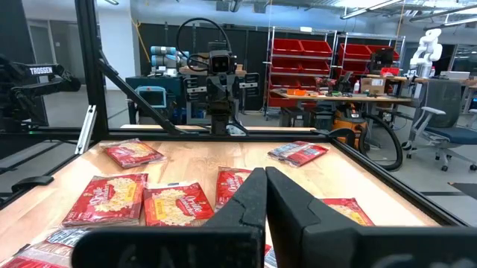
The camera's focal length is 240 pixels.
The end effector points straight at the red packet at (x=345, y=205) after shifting 0.174 m right and 0.209 m down.
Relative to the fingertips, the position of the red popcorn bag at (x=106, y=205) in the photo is lower.
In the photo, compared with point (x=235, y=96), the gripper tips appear lower.
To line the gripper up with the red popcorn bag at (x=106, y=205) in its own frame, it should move 0.231 m left and 0.192 m down.
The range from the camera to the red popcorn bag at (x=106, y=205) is 0.394 m.
